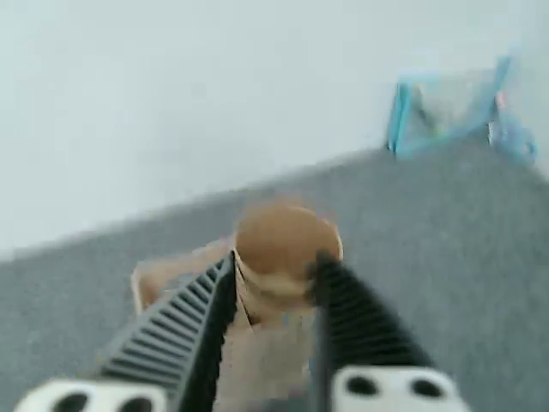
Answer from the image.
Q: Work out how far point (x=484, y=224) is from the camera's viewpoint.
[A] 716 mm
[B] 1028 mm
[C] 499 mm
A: [C] 499 mm
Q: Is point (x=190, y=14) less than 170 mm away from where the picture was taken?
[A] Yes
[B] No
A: [B] No
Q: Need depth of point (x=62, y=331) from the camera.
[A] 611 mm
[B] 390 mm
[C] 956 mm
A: [B] 390 mm
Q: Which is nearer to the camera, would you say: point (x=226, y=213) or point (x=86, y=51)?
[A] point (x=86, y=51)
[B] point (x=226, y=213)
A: [A] point (x=86, y=51)
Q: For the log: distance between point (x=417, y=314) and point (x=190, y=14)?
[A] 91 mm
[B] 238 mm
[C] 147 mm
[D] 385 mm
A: [D] 385 mm
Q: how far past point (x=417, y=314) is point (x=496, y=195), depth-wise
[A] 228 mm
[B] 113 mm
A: [B] 113 mm
